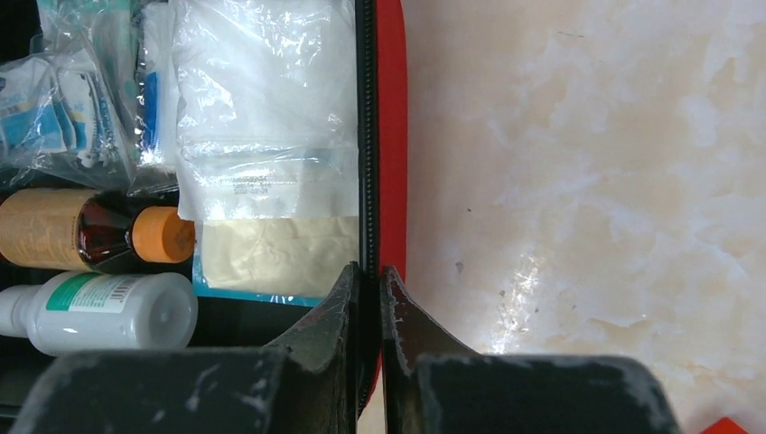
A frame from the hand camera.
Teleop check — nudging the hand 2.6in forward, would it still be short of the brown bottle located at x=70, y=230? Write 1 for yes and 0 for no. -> 0
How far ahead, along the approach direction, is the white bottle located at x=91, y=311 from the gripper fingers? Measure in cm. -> 0.5cm along the approach axis.
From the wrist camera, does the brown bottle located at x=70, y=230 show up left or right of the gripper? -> I'd say left.
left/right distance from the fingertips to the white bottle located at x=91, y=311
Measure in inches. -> Just about 5.3in left.
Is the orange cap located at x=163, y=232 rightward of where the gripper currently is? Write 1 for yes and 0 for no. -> 0
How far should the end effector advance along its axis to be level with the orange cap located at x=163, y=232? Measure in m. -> Roughly 0.037m ahead of the tips.
